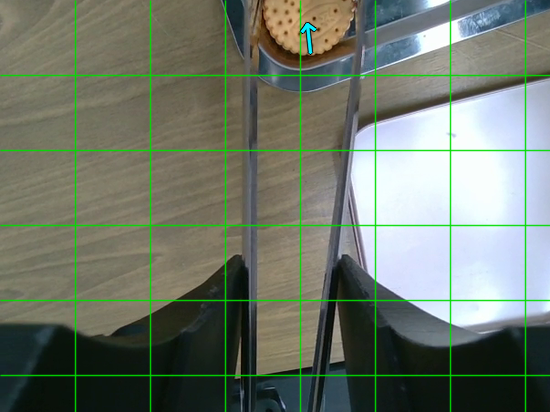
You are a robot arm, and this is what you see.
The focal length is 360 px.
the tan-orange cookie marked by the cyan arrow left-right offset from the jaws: Right 0.9 centimetres.
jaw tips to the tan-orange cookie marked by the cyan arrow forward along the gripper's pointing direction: 11.8 centimetres.
